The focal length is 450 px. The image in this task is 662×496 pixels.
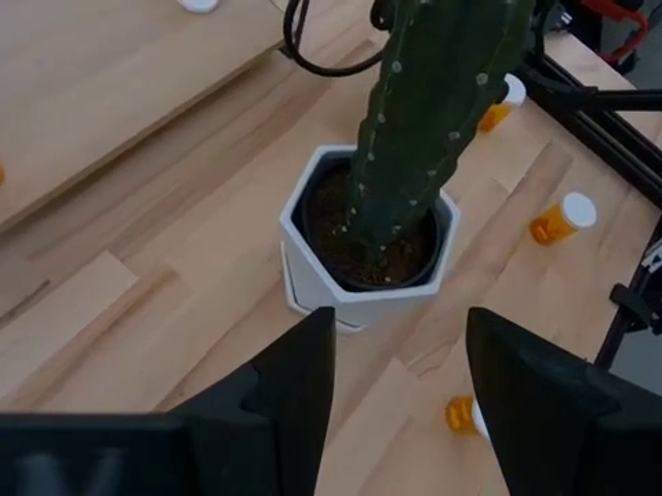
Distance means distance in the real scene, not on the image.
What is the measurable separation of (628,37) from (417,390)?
92.50 inches

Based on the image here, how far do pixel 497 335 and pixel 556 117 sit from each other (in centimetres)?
65.5

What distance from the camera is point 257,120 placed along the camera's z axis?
0.515 meters

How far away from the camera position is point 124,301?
418mm

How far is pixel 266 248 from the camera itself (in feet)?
1.524

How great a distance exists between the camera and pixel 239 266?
17.79 inches

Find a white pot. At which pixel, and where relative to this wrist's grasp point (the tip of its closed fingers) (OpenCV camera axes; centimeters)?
(370, 270), offset (1.2, -0.3, 22.9)

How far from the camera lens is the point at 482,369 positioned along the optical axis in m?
0.092

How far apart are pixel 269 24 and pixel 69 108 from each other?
0.228 meters

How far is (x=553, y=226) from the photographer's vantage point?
51.3 cm

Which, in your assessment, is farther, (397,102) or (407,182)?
(407,182)

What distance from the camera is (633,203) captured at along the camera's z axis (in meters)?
0.612

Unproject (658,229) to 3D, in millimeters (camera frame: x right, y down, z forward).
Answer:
(473, -27, 606)

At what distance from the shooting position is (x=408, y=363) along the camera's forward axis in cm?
45.4

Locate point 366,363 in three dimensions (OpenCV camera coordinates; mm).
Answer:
(36, 115, 445)

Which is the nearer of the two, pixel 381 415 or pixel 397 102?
pixel 397 102

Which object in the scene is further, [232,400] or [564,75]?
[564,75]

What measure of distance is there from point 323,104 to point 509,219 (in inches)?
10.71
